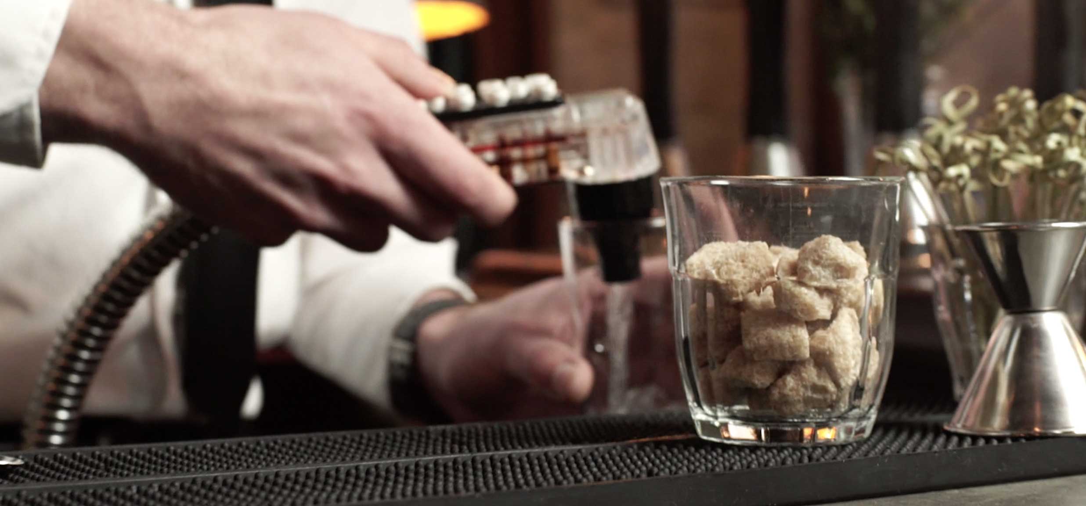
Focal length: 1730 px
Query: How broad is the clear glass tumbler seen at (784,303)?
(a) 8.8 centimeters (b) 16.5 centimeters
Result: a
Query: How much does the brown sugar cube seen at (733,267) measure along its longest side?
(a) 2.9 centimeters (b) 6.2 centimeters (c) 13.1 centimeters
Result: a
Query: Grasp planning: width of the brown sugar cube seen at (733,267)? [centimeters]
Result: 2.0 centimeters.
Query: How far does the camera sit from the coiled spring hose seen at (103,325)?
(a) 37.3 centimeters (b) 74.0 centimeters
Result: b
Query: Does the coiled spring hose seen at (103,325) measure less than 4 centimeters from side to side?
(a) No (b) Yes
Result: b
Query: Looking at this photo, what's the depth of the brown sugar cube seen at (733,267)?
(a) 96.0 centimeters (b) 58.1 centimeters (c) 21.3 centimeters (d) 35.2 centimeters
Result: b
